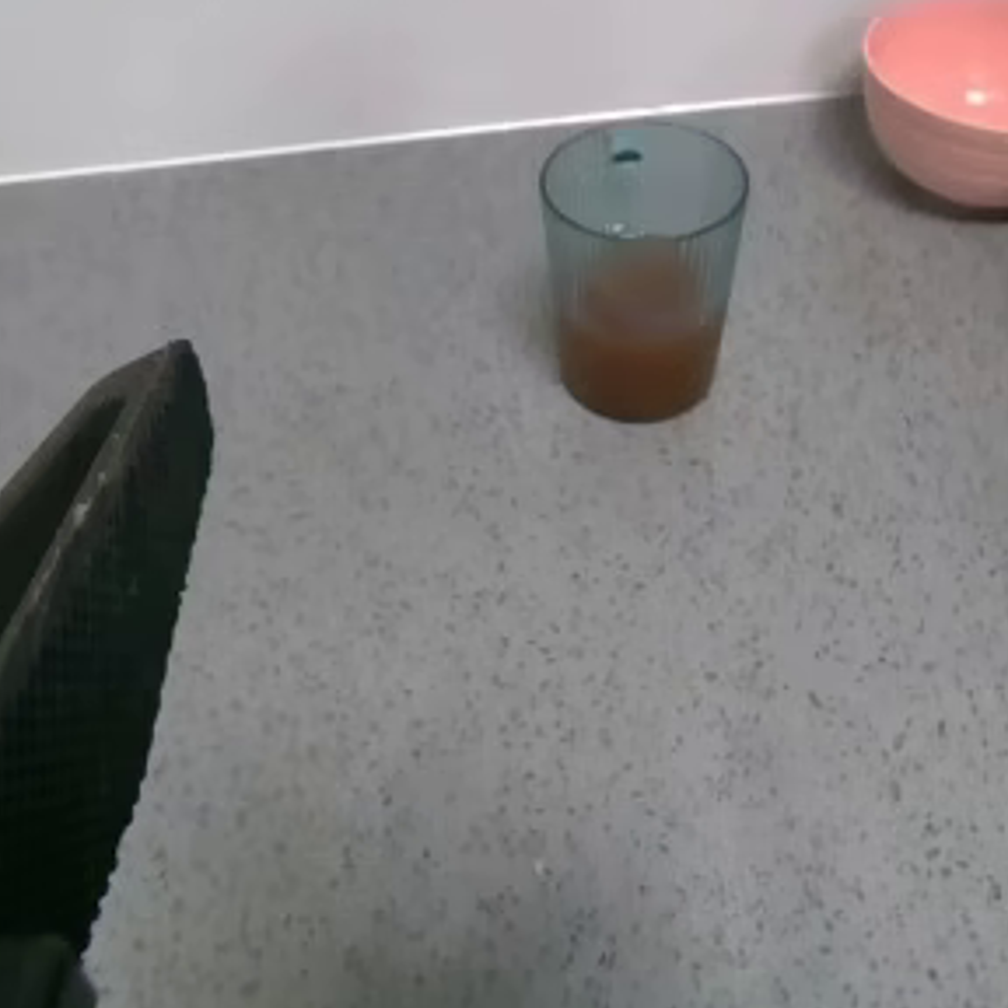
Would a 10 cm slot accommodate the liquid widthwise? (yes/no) Yes
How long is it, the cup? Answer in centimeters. 13.0 cm
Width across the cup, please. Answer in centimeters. 7.4 cm
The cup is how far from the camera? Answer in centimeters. 50.3 cm
